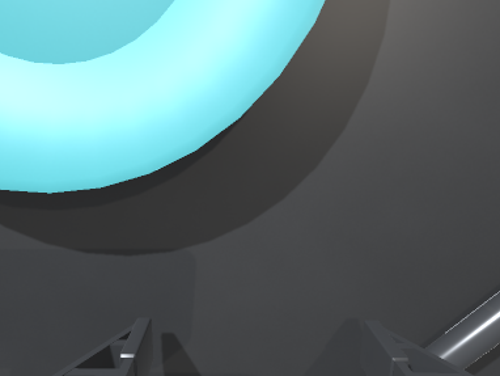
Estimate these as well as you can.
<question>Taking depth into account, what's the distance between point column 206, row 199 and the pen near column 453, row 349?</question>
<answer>approx. 9.3 centimetres</answer>
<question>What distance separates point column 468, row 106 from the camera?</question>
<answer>approx. 10.1 centimetres</answer>
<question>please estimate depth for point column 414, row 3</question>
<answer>approx. 9.5 centimetres</answer>
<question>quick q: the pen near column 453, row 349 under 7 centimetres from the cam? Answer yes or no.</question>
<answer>no</answer>
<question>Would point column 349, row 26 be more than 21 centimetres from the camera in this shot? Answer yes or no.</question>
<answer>no</answer>
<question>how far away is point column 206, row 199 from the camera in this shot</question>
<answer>approx. 10.0 centimetres</answer>
